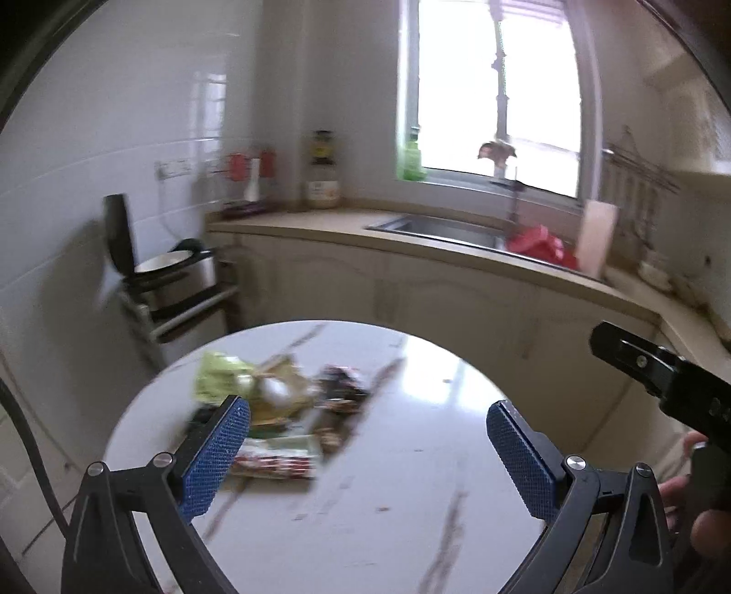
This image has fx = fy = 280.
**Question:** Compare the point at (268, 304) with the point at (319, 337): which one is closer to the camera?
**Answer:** The point at (319, 337).

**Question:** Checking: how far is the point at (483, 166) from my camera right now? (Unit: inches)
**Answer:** 48.0 inches.

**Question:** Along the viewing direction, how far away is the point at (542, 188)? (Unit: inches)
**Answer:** 43.7 inches.

